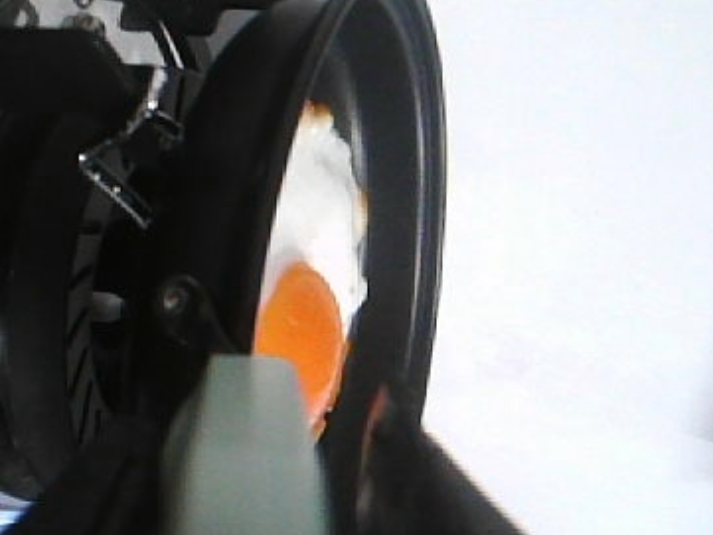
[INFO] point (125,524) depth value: 9.4 cm
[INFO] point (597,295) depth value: 68.7 cm
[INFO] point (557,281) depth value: 68.3 cm
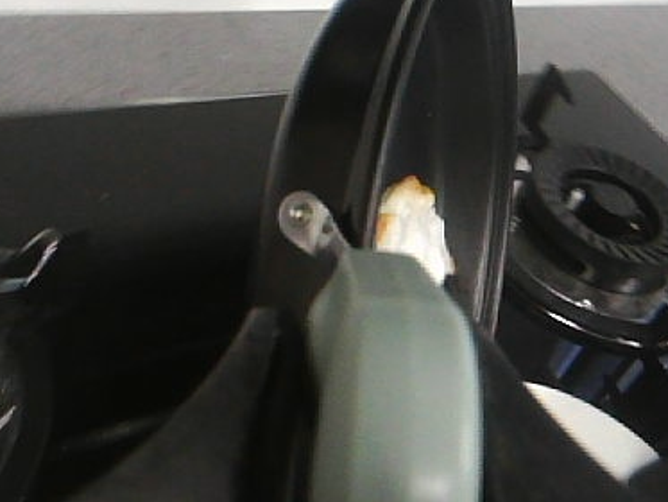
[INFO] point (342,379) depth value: 9.1 cm
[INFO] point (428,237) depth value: 23.3 cm
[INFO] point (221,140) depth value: 53.7 cm
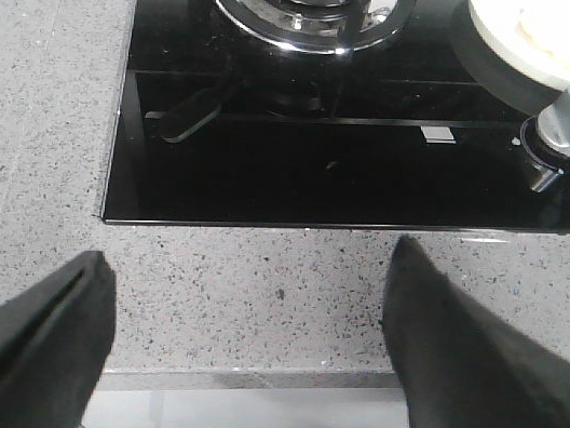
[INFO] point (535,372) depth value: 7.7 cm
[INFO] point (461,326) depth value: 9.2 cm
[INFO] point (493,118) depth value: 39.6 cm
